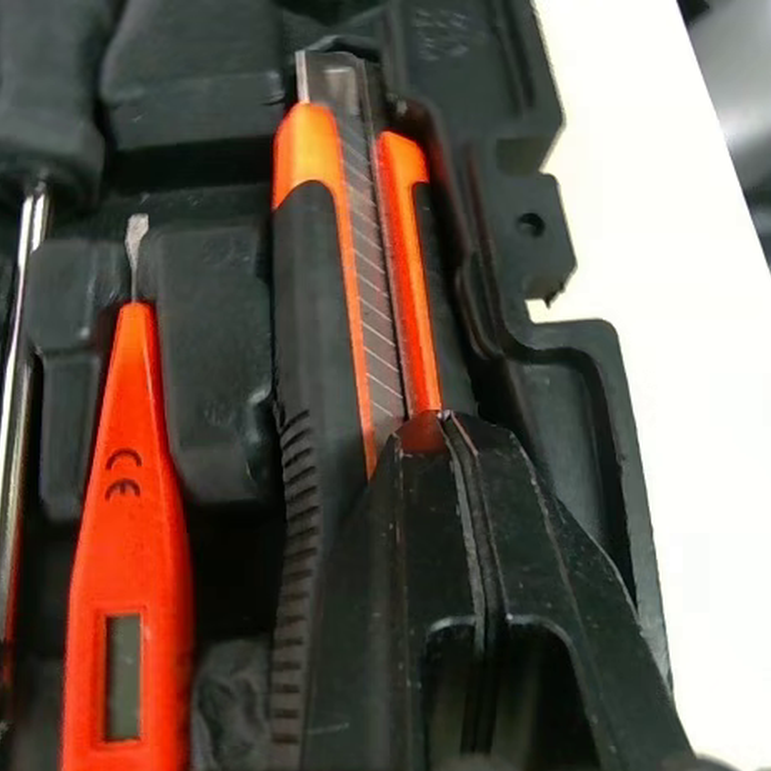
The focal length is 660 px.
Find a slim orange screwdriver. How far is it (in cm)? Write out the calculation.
Position in the image: (124, 565)
Edge pixels: (78, 549), (189, 554)
Size in the image = √((189 - 78)² + (554 - 549)²) = 111 px
Actual size ≈ 1.6 cm
Distance from the camera = focal length · actual size / size in the image = 660 · 1.6 / 111 = 9.5 cm
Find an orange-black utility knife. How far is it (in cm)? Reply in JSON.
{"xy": [355, 383], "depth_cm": 9.9}
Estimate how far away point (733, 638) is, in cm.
11.0
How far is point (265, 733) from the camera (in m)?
0.09
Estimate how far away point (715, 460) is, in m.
0.12
